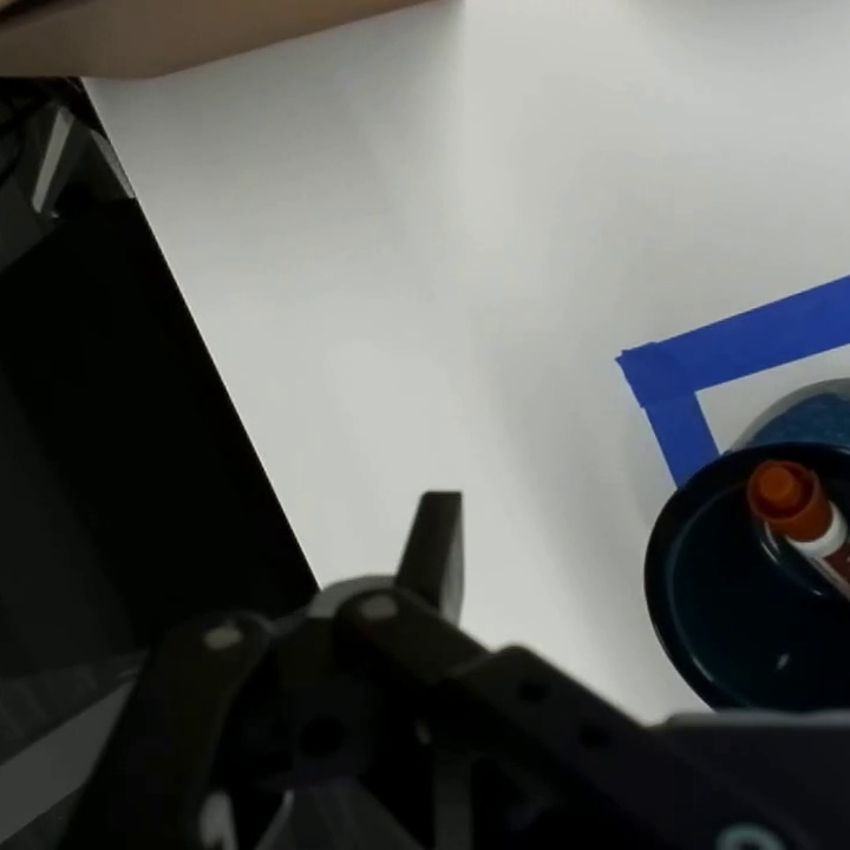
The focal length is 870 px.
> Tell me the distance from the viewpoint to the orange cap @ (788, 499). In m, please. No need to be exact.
0.23 m
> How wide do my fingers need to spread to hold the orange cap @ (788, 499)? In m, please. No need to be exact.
0.02 m
